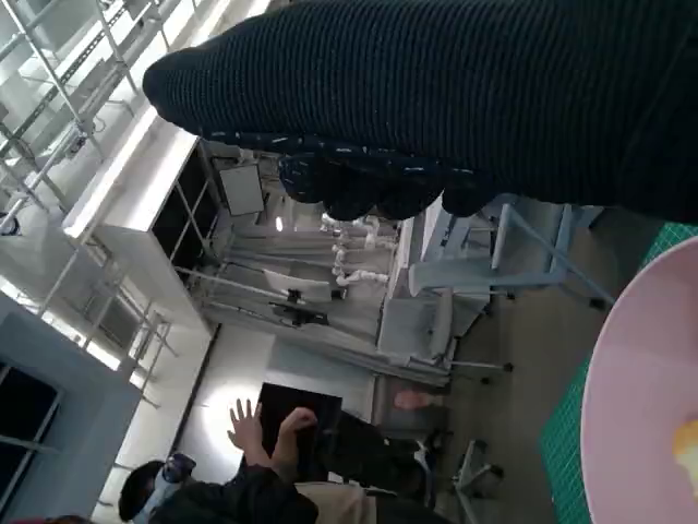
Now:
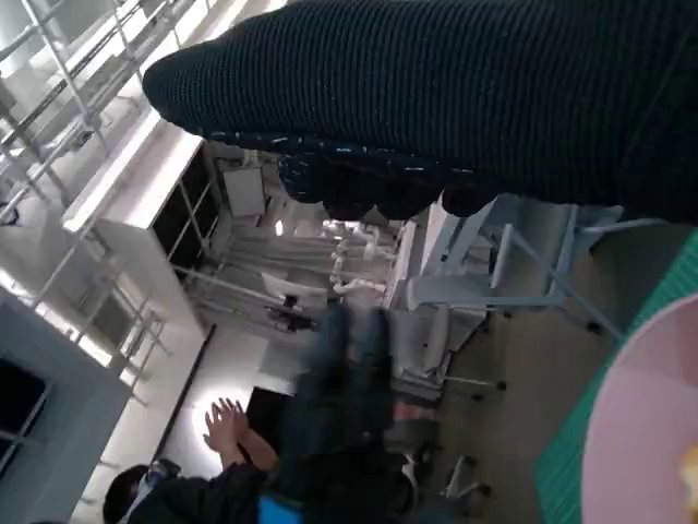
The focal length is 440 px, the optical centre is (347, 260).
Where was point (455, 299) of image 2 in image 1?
[457, 282]
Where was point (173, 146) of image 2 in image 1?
[169, 148]
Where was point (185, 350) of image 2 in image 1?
[193, 351]
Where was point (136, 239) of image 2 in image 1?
[137, 243]
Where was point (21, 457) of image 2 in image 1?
[37, 464]
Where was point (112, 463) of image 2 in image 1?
[128, 465]
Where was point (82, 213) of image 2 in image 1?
[81, 219]
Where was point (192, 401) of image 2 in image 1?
[202, 400]
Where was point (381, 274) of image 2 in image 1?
[383, 264]
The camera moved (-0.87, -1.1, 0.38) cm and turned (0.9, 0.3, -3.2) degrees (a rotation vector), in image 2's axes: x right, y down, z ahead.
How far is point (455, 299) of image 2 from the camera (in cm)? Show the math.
Same point in image 1: (457, 282)
Lens distortion: small
With the camera's turn undone = (457, 282) rotated by (-0.9, -0.3, 3.2) degrees = (453, 295)
Shift in y = 295 - 299 = -4 px, too small to triangulate
Depth by eye ≈ 145.6 cm
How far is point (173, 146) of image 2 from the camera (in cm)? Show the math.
Same point in image 1: (169, 148)
Lens distortion: small
With the camera's turn undone = (169, 148) rotated by (-0.9, -0.3, 3.2) degrees = (173, 145)
Shift in y = 145 - 146 = -1 px, too small to triangulate
Depth by eye ≈ 334.6 cm
